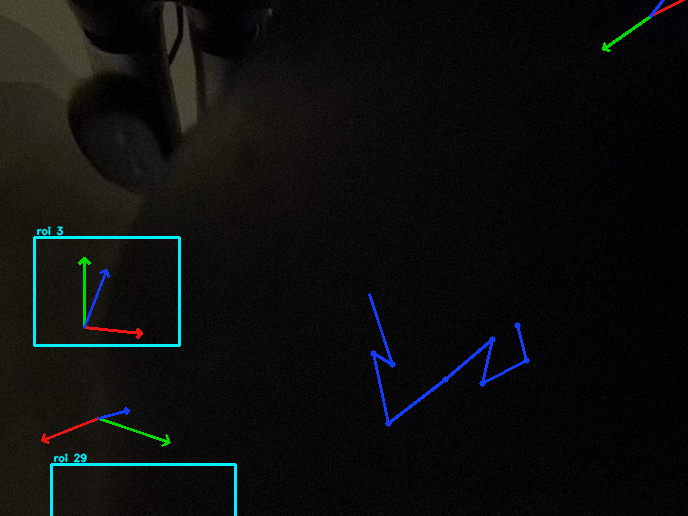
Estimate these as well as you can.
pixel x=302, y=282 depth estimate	0.072 m
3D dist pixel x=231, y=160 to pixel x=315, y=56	0.026 m
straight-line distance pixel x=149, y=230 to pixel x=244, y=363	0.046 m
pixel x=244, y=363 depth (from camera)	0.080 m
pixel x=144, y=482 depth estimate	0.097 m
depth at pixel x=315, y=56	0.078 m
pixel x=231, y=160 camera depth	0.090 m
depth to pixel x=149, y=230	0.108 m
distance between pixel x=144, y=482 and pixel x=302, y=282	0.059 m
